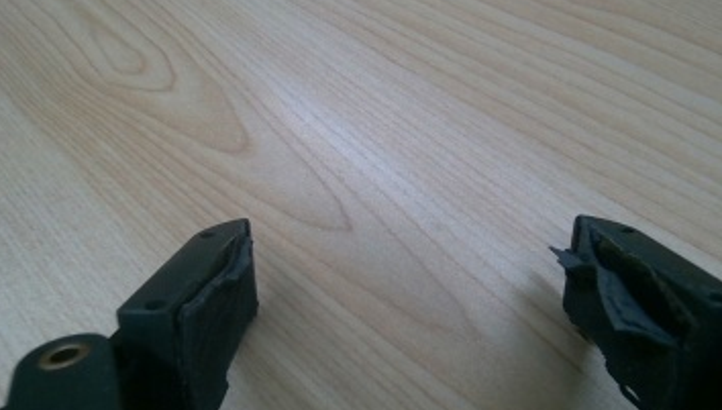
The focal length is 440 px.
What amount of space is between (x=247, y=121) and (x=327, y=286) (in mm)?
59

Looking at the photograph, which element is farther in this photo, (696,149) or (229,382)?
(696,149)

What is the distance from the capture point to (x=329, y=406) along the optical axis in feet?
0.309

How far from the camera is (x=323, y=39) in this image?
0.500ft

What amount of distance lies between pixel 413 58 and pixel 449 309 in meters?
0.085

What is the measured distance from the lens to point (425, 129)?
13.2cm

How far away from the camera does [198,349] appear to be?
0.217 feet

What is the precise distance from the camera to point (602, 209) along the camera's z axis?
0.383 ft

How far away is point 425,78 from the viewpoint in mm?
141

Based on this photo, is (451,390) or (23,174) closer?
(451,390)

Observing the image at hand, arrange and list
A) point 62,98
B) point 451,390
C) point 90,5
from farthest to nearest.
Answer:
point 90,5 → point 62,98 → point 451,390

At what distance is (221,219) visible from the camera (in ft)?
0.389

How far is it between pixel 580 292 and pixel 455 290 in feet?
0.098

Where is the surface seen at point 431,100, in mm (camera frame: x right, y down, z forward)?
(22, -32, 137)

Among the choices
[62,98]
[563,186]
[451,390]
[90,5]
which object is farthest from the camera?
[90,5]

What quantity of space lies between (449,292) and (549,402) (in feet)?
0.104

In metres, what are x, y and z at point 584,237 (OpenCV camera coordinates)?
(0.044, 0.006, 0.086)

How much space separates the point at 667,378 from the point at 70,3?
20.9cm

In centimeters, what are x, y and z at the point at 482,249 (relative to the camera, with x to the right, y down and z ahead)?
(3.1, 1.1, 11.1)

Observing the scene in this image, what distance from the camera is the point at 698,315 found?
60 mm

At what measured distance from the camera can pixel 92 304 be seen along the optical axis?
0.107m

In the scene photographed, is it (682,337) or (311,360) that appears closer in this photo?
(682,337)
